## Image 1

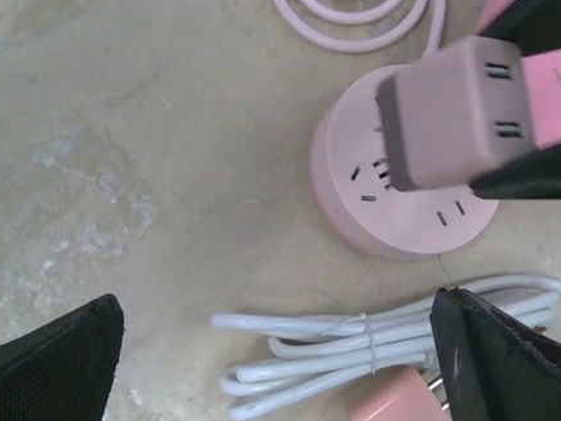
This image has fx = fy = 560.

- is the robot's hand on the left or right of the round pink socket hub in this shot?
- left
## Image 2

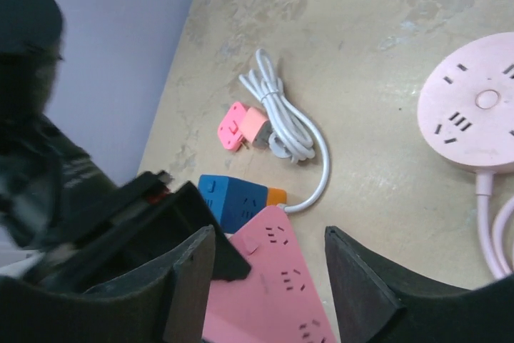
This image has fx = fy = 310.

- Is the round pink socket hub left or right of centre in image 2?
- right
